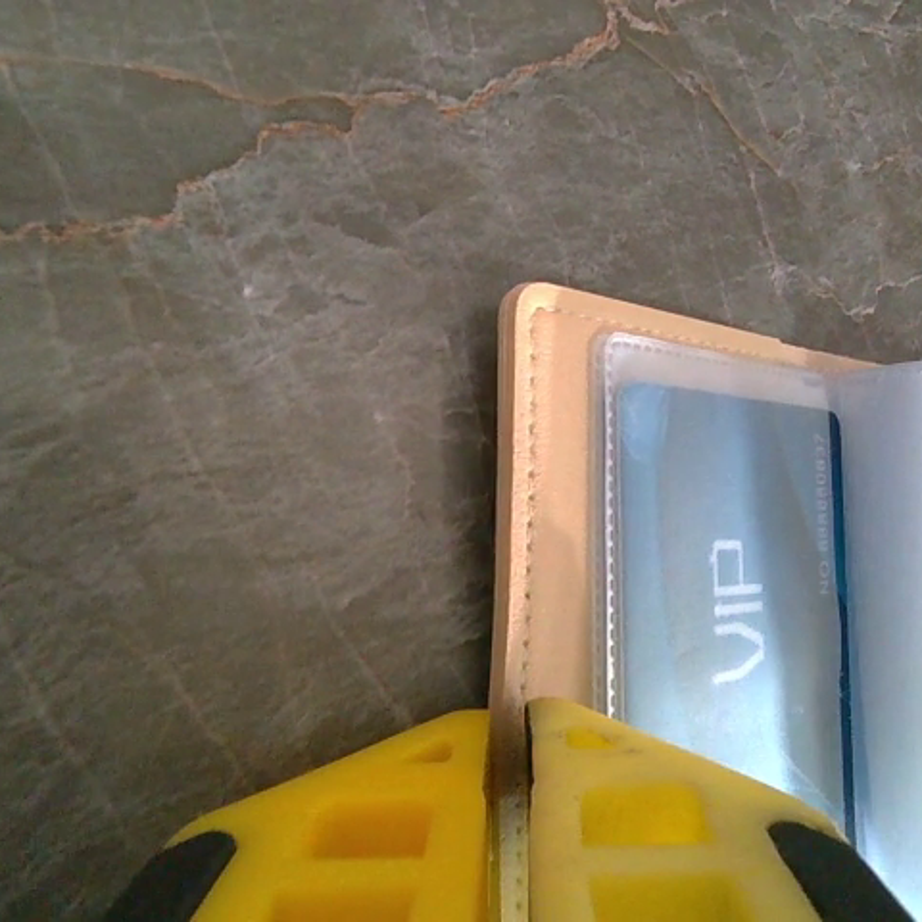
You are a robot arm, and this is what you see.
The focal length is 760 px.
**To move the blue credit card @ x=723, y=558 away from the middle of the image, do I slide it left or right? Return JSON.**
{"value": "right"}

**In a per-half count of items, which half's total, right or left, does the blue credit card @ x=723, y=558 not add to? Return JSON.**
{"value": "left"}

